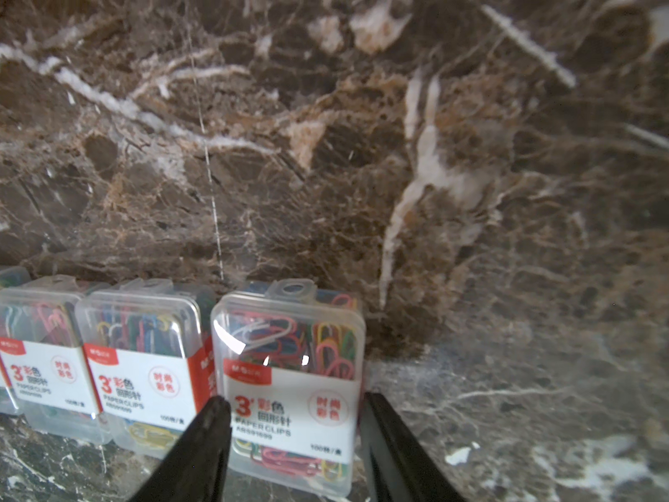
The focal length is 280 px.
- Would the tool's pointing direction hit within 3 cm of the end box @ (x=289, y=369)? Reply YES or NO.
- YES
